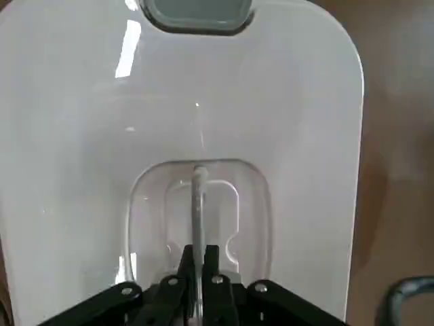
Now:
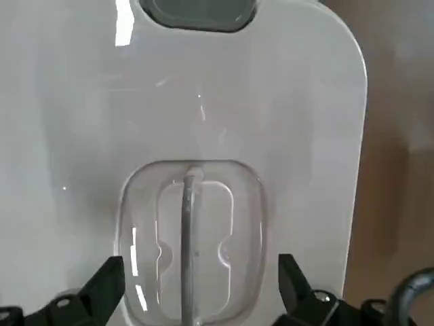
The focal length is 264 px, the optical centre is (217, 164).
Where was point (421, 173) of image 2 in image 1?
[401, 196]
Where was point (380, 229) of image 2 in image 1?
[359, 241]
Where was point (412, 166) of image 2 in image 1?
[394, 189]
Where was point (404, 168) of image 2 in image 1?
[386, 190]
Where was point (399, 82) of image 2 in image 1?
[391, 115]
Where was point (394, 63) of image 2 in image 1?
[388, 98]
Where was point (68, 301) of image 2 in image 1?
on the gripper
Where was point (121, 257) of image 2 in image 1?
on the gripper
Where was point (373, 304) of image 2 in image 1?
on the gripper
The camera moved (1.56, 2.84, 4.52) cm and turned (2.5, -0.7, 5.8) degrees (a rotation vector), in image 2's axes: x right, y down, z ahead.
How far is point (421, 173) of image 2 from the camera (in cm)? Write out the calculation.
In image 1: (401, 196)
Lens distortion: small
Without the rotation = (401, 196) rotated by (-2.5, 0.7, -5.8) degrees = (410, 189)
Parallax in y = 189 − 173 = 16 px
Pixels from centre = 189 − 164 = 25 px
Depth = (focal length × move down − pixels from centre × move ahead) ÷ parallax = (264 × 2.84 − 25 × 4.52) ÷ 16 = (749.76 − 113) ÷ 16 = 636.76 ÷ 16 = 39.8 cm
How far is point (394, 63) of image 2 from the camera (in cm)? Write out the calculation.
In image 1: (388, 98)
Lens distortion: small
Without the rotation = (388, 98) rotated by (-2.5, 0.7, -5.8) degrees = (384, 93)
Parallax in y = 93 − 63 = 30 px
Pixels from centre = 93 − 164 = -71 px
Depth = (focal length × move down − pixels from centre × move ahead) ÷ parallax = (264 × 2.84 − (-71) × 4.52) ÷ 30 = (749.76 − (-320.92)) ÷ 30 = 1070.68 ÷ 30 = 35.7 cm
